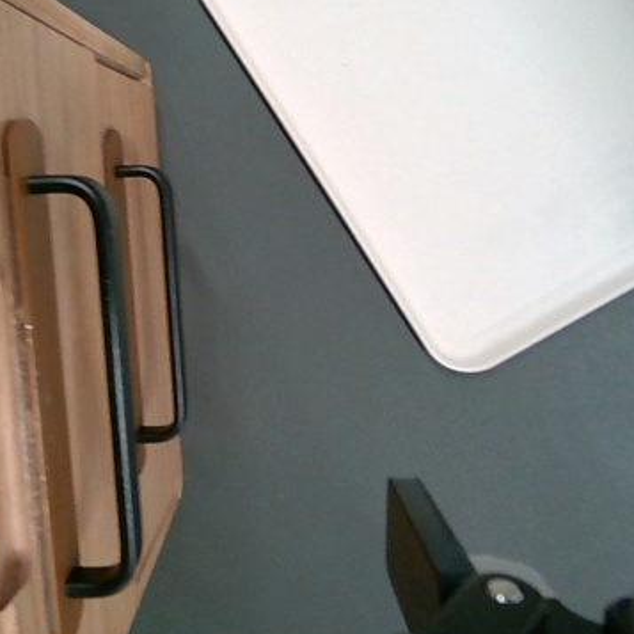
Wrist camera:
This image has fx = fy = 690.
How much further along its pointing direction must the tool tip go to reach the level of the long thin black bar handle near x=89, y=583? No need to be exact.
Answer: Approximately 0.10 m.
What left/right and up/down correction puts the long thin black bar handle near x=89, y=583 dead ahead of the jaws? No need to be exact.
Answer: Translate 0.04 m to the left and 0.09 m down.
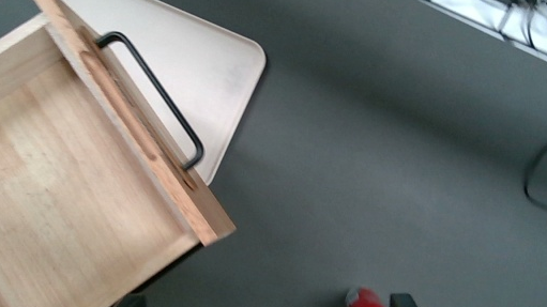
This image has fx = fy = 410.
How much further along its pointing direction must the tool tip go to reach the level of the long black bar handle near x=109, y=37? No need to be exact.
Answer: Approximately 0.29 m.
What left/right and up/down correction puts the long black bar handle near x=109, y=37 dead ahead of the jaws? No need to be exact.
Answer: Translate 0.18 m to the left and 0.14 m up.
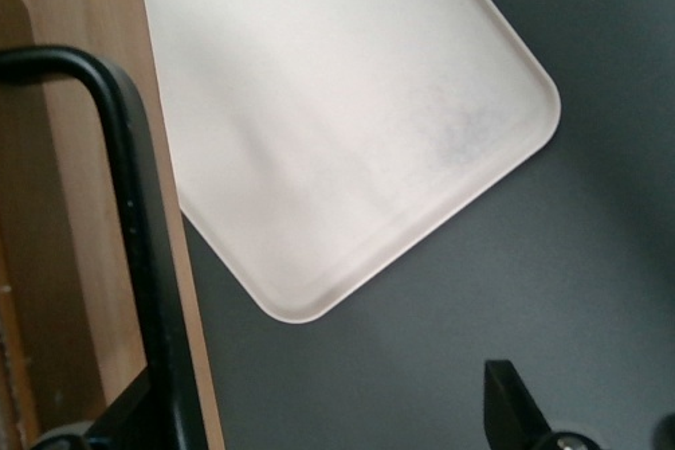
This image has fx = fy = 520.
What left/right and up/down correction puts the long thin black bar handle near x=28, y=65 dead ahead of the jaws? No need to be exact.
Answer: Translate 0.07 m to the left and 0.09 m up.
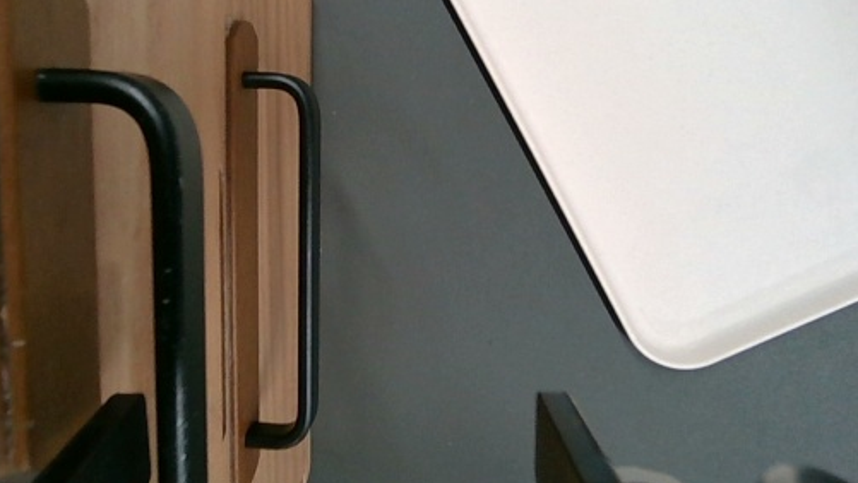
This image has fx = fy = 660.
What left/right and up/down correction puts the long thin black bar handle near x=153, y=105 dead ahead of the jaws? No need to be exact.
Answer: Translate 0.03 m to the left and 0.07 m up.
